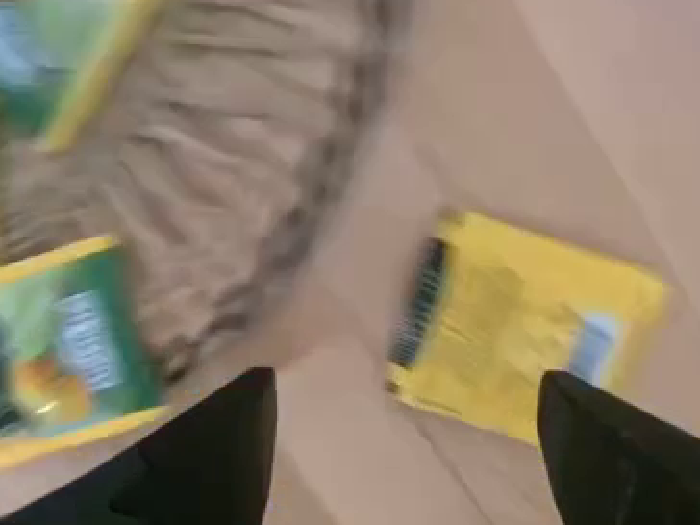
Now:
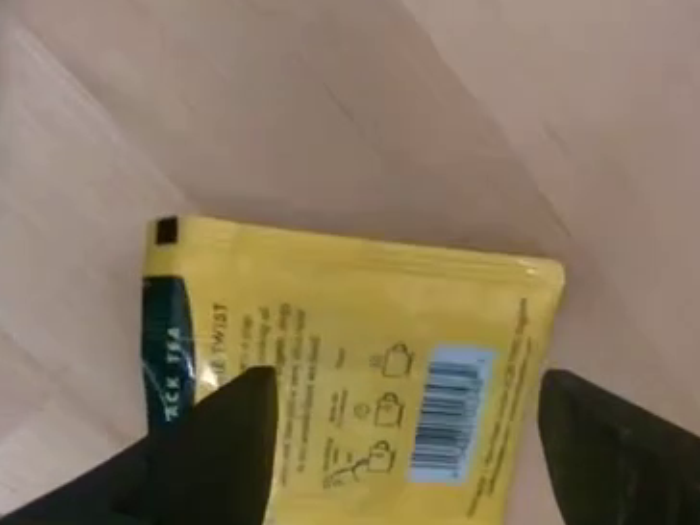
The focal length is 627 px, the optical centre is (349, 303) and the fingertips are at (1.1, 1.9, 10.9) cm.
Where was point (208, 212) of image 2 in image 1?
[477, 212]
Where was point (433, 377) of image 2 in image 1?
[582, 332]
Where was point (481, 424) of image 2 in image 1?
[604, 370]
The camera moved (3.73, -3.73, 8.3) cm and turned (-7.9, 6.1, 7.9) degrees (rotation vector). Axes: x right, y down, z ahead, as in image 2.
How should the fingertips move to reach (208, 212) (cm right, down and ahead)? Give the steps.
In image 1: (477, 212)
Lens distortion: small
Corrected for the turn = (477, 212) rotated by (7.9, -6.1, -7.9) degrees = (392, 111)
Disparity in x = 392 - 208 = 184 px
Pixels from centre = 392 - 349 = 43 px
Depth = (focal length * move right - pixels from centre * move ahead) / disparity = (627 * 3.73 - 43 * 8.3) / 184 = (2338.71 - 356.9) / 184 = 1981.81 / 184 = 10.8 cm
Right of the camera = (x - centre x) * depth / focal length = (208 - 349) * 10.8 / 627 = -2.4 cm
Down from the camera = (y - centre y) * depth / focal length = (212 - 303) * 10.8 / 627 = -1.6 cm
From the fingertips = (right, down, depth) - fingertips = (-2.4, -1.6, 10.8) - (1.1, 1.9, 10.9) = (-3.5, -3.5, -0.1) cm
Would closing now pinch that exact spot? no
